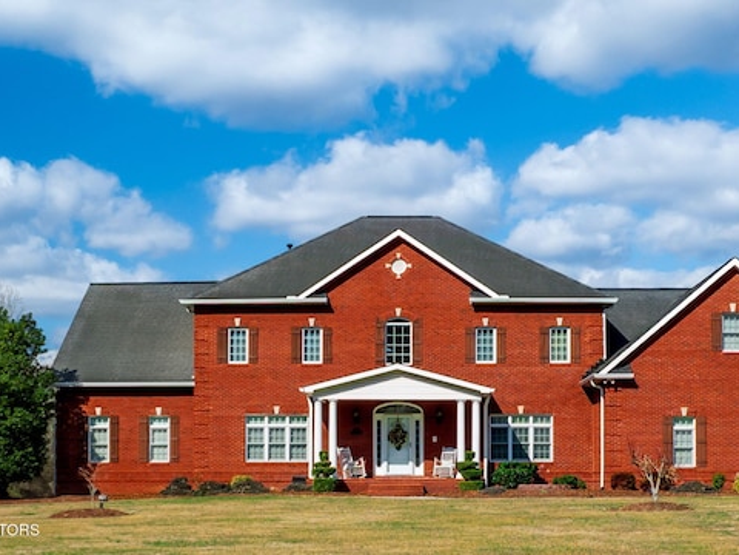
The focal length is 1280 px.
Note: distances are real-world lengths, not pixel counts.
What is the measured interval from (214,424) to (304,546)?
1908 centimetres

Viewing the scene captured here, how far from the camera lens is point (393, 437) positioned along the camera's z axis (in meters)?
41.0

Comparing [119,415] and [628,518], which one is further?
[119,415]

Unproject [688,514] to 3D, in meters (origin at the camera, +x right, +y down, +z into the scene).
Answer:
(7.28, 5.39, 28.95)

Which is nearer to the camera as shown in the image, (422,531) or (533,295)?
(422,531)

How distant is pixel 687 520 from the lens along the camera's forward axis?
27371 mm

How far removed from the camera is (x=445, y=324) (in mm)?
41221

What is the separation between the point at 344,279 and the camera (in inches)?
1630

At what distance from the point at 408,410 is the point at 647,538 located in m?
17.9

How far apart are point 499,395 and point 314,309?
6.58 meters

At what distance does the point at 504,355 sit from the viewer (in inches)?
1623

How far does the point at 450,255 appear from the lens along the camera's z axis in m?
43.1

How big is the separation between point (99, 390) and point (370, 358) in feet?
29.8

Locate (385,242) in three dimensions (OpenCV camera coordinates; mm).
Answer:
(519, -1111, 41069)

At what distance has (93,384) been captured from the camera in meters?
42.3

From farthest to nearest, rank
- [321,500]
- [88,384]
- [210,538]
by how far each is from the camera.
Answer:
[88,384], [321,500], [210,538]

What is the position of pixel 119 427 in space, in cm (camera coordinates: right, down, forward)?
(-824, 495, 4253)

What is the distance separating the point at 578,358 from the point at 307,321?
884 centimetres

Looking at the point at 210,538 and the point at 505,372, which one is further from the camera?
the point at 505,372

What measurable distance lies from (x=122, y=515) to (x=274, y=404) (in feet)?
38.4

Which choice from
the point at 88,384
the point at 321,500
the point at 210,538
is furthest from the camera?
the point at 88,384

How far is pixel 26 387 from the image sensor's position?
132ft

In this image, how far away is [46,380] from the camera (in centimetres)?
4098
